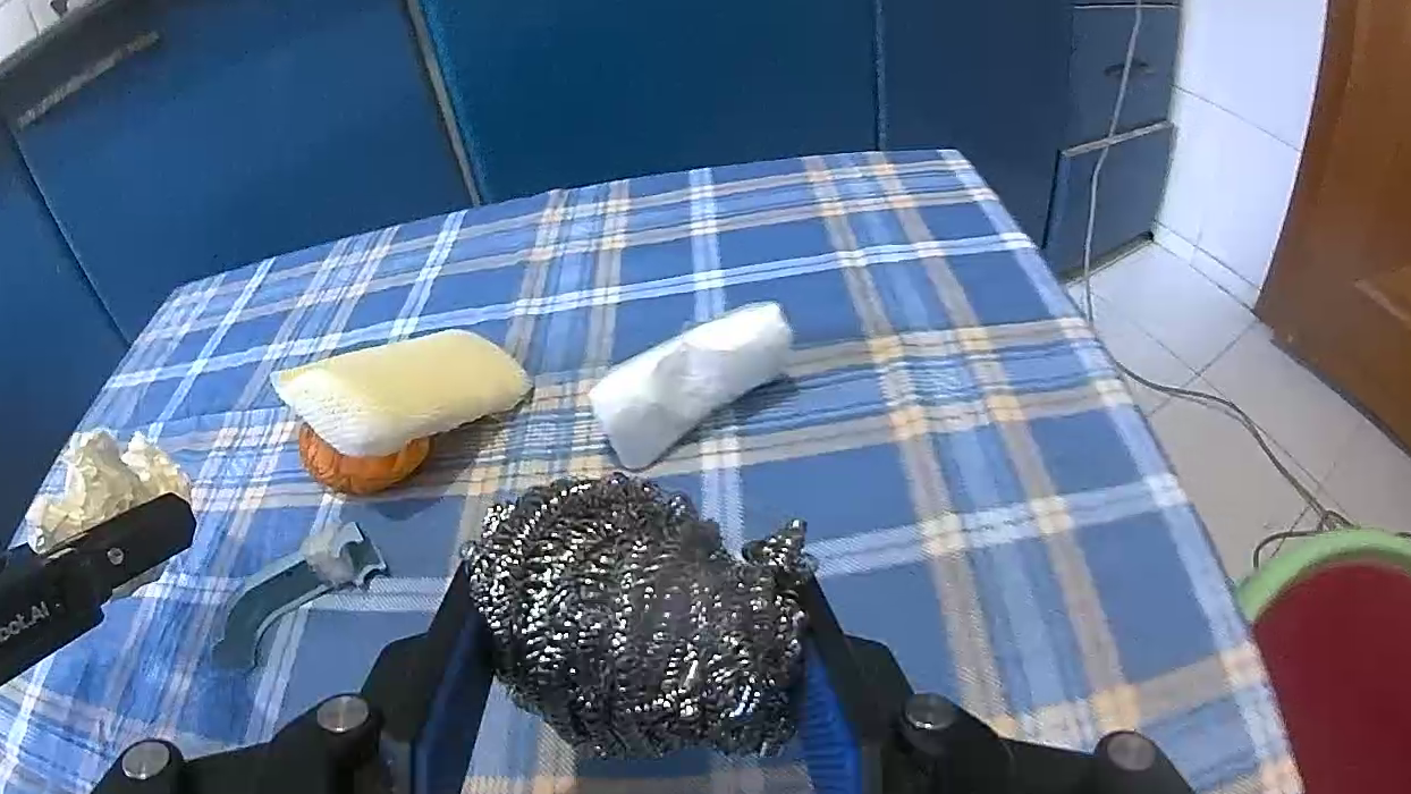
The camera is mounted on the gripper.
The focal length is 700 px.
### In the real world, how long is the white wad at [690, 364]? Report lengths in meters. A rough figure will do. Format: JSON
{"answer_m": 0.07}

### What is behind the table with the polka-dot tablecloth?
The tablecloth is plaid, not polka-dot; blue cabinets are behind it.

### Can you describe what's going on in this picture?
A black gripper holds a shiny metal scourer over a table with a checked cloth, where a pale yellow pad, a white roll and a few other small items lie in front of blue cabinets.

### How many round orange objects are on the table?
Just one.

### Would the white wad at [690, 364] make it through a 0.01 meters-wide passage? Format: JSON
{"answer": false}

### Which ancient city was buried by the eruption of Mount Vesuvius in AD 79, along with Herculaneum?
Pompeii.

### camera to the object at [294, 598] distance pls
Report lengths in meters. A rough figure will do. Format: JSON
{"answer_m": 0.22}

